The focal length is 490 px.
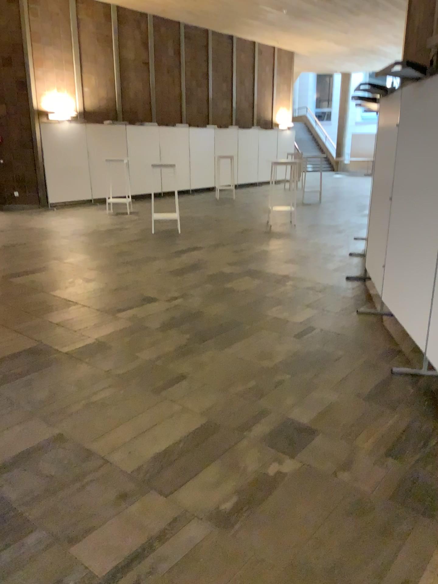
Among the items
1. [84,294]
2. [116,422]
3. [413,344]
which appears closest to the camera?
[116,422]

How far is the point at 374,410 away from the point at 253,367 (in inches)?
34.5

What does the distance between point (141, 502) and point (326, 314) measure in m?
2.72

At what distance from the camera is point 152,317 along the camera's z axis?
14.2ft

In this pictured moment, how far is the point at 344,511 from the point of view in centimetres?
208

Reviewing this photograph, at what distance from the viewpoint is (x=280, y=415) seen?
282cm

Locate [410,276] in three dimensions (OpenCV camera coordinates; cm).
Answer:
(146, -7, 369)

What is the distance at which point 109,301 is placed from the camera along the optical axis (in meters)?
4.72

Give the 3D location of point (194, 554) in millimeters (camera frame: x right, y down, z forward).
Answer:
(-91, 1008, 1821)

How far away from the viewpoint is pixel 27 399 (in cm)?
298

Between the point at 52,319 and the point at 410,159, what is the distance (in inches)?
127

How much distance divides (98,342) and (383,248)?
8.24 ft

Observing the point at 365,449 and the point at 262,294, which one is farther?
the point at 262,294

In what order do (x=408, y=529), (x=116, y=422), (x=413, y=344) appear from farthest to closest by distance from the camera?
(x=413, y=344)
(x=116, y=422)
(x=408, y=529)

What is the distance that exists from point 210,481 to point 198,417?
0.54 meters

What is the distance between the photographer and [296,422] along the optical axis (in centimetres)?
275

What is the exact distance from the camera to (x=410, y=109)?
3.64 metres

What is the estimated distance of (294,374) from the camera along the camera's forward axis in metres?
3.30

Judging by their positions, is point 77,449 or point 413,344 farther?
point 413,344

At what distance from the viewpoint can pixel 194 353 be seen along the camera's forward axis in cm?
359

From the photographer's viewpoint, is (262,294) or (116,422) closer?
(116,422)

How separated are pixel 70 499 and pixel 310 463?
114cm

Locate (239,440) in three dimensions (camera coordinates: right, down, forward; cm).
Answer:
(11, 82, 258)
